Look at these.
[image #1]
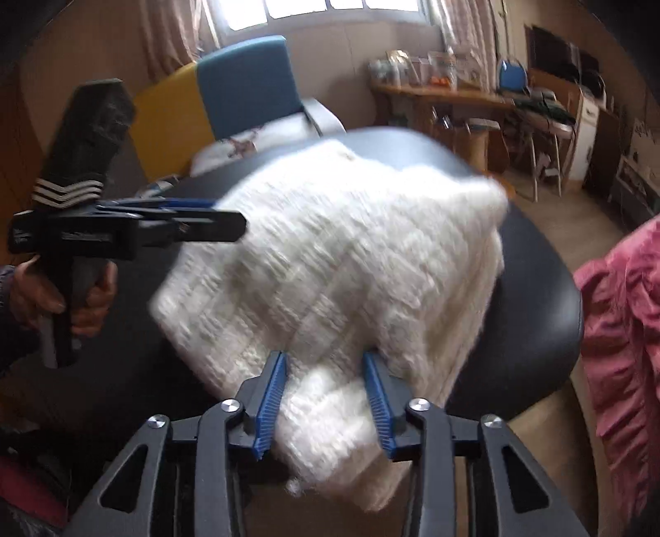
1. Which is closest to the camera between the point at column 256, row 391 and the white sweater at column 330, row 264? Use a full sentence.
Out of the point at column 256, row 391 and the white sweater at column 330, row 264, closest to the camera is the point at column 256, row 391.
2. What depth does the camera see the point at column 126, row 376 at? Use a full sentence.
Along the camera's viewing axis, the point at column 126, row 376 is 19.2 cm out.
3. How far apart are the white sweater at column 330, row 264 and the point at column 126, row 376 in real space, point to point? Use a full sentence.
The Euclidean distance from the white sweater at column 330, row 264 to the point at column 126, row 376 measures 24.1 cm.
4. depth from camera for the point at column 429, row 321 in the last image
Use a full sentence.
The distance between the lens and the point at column 429, row 321 in the last image is 11.4 cm.
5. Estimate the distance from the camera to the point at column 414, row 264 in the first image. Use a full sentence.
The point at column 414, row 264 in the first image lies at roughly 11.6 cm from the camera.
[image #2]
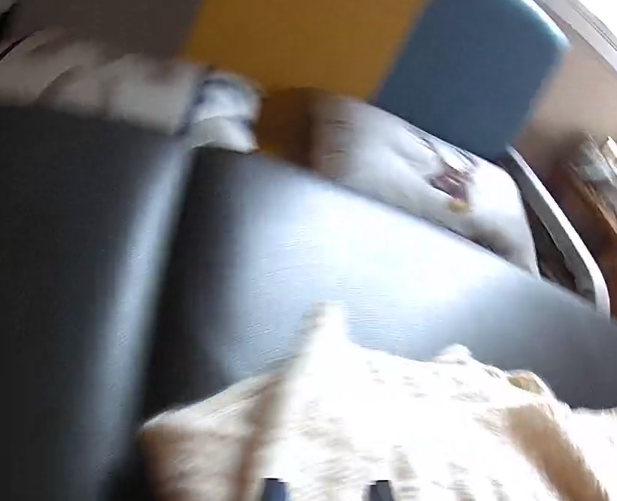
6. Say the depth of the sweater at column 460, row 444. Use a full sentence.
Looking through the camera, the sweater at column 460, row 444 is about 20.9 cm away.
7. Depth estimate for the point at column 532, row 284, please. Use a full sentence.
Relative to the camera, the point at column 532, row 284 sits at a depth of 53.4 cm.
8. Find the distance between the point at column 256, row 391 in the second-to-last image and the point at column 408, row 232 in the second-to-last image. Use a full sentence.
The real-world distance between the point at column 256, row 391 in the second-to-last image and the point at column 408, row 232 in the second-to-last image is approximately 10.2 cm.
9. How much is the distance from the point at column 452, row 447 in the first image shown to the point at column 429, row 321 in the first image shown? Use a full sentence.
The point at column 452, row 447 in the first image shown and the point at column 429, row 321 in the first image shown sit about 6.7 cm from each other.
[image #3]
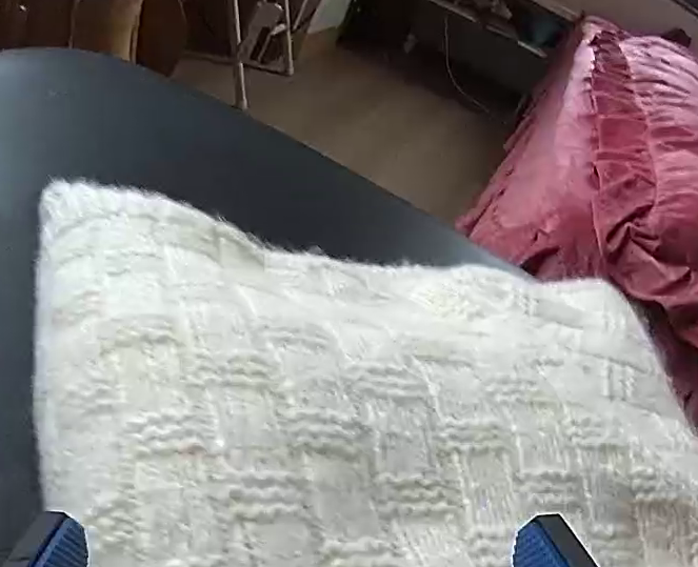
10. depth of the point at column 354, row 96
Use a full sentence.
The camera is separated from the point at column 354, row 96 by 192.3 cm.
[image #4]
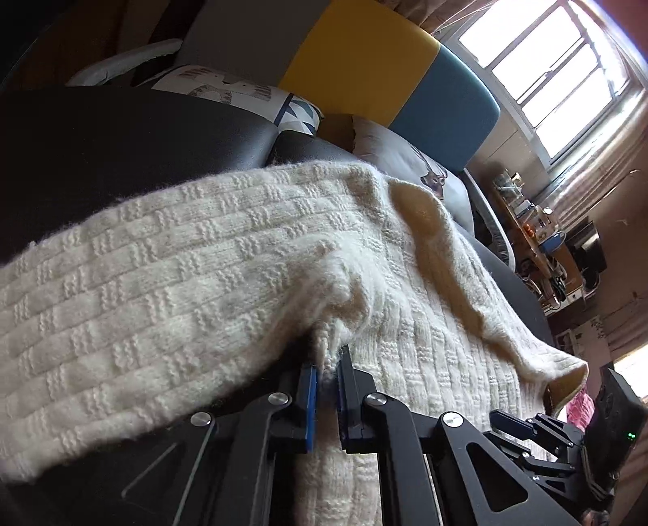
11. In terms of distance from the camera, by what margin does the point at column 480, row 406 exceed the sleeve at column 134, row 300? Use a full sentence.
The front-to-back separation from the sleeve at column 134, row 300 back to the point at column 480, row 406 is 8.0 cm.
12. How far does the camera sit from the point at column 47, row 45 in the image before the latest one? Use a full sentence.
The point at column 47, row 45 in the image before the latest one sits 89.6 cm from the camera.
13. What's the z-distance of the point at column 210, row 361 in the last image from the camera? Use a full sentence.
The depth of the point at column 210, row 361 in the last image is 9.4 cm.
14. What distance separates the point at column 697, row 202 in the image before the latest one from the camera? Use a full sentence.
The distance from the camera to the point at column 697, row 202 in the image before the latest one is 69.8 cm.
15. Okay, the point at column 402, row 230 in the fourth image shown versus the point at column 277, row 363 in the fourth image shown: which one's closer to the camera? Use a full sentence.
In the comparison between the point at column 402, row 230 in the fourth image shown and the point at column 277, row 363 in the fourth image shown, the closer to the camera is the point at column 277, row 363 in the fourth image shown.
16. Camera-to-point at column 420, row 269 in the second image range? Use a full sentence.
The camera sees the point at column 420, row 269 in the second image at a depth of 42.1 cm.
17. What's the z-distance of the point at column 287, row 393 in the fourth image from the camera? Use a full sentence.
The camera sees the point at column 287, row 393 in the fourth image at a depth of 8.2 cm.
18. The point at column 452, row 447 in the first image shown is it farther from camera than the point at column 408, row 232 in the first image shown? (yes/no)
no
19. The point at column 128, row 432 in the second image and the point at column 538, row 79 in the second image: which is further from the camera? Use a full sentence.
Of the pair the point at column 128, row 432 in the second image and the point at column 538, row 79 in the second image, the one farther out is the point at column 538, row 79 in the second image.
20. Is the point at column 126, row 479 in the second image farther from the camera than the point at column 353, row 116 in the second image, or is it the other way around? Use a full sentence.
As for the point at column 126, row 479 in the second image and the point at column 353, row 116 in the second image, the farther away is the point at column 353, row 116 in the second image.
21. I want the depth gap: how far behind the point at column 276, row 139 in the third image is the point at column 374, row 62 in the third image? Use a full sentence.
The camera's distance to the point at column 374, row 62 in the third image is greater than its distance to the point at column 276, row 139 in the third image by 179.0 cm.
